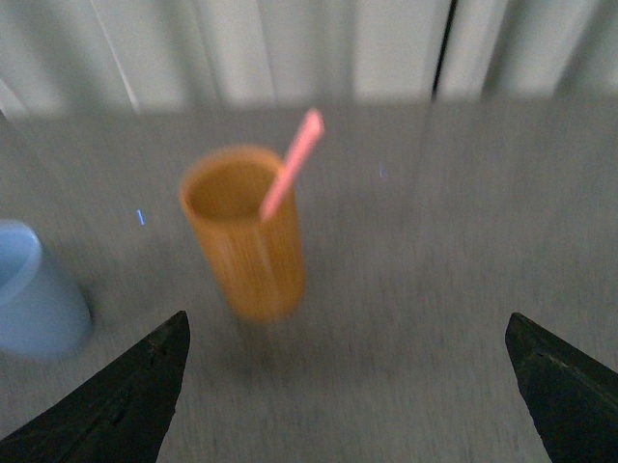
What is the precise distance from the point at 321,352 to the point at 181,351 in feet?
0.82

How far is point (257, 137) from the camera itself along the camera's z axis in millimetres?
532

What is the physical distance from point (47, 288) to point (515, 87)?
2.137 ft

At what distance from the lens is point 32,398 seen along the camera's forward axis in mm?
313

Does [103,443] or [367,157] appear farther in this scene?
[367,157]

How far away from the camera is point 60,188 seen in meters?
0.48

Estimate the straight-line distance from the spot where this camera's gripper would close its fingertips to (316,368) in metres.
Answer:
0.24

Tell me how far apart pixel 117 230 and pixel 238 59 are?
0.28 m

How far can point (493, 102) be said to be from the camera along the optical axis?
56.8 cm

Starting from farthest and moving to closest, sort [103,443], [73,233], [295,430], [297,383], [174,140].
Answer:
[174,140], [73,233], [297,383], [295,430], [103,443]

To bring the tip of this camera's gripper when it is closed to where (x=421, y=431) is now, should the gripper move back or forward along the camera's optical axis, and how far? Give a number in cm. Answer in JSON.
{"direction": "forward", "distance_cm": 18.6}

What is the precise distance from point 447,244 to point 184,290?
0.27 metres

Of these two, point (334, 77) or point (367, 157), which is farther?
point (334, 77)

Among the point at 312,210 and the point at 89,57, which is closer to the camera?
the point at 312,210

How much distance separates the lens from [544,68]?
0.56 m

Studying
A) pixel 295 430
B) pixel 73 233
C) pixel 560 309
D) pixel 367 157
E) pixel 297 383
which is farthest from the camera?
pixel 367 157

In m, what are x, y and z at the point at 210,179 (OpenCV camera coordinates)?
(-0.078, -0.044, 0.300)

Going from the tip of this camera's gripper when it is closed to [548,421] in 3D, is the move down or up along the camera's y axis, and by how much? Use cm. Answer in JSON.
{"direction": "down", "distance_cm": 1.8}

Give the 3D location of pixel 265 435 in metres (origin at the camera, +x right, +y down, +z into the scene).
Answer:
(-0.034, 0.151, 0.289)

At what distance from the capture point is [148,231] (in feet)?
1.40

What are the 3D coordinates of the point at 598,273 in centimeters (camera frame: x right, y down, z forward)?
(28.0, 3.6, 36.9)

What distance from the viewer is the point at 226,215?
0.33 meters

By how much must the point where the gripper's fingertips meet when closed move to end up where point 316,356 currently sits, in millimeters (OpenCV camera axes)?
(-2, 80, 226)

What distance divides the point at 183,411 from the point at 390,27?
0.51 m

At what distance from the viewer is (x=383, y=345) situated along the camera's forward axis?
331 mm

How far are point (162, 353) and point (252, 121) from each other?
51.5 cm

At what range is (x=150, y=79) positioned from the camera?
553 millimetres
